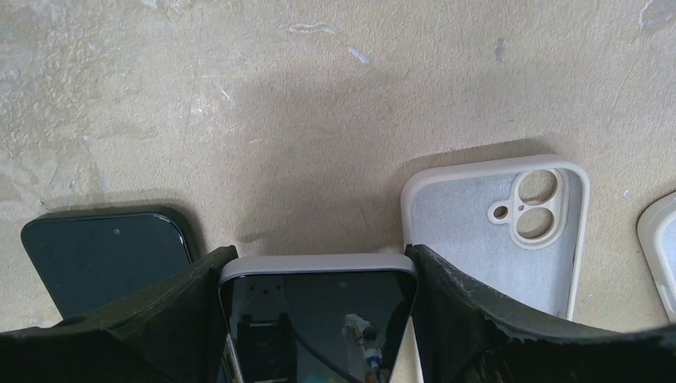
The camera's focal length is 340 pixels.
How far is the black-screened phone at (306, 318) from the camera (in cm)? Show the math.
Actual size ≈ 6.6 cm
Edge pixels: (225, 318), (408, 318)
Size in pixels = 408 − 225 = 183 px
Distance from the camera = focal length × actual size / size in pixels = 340 × 6.6 / 183 = 12.3 cm
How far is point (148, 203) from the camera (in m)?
0.150
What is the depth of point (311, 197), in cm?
15.0
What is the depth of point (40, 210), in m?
0.150
